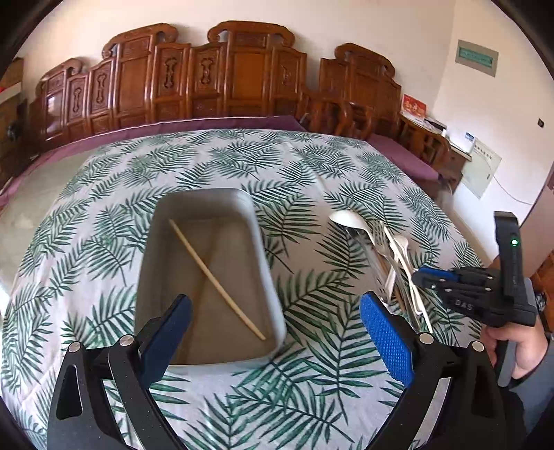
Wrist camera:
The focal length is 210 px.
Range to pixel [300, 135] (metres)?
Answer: 0.622 metres
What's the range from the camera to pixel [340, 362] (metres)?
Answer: 0.182 metres
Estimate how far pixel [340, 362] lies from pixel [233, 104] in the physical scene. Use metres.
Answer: 1.287 metres
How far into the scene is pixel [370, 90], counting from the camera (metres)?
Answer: 1.142 metres
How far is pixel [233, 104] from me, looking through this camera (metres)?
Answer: 1.052 metres
